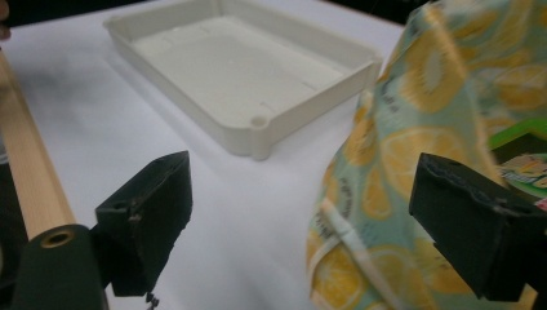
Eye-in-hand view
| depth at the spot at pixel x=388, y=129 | 159mm |
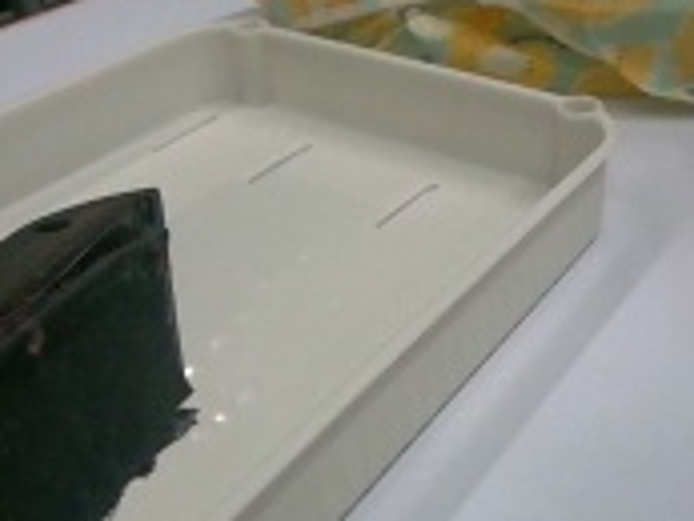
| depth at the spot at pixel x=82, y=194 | 359mm |
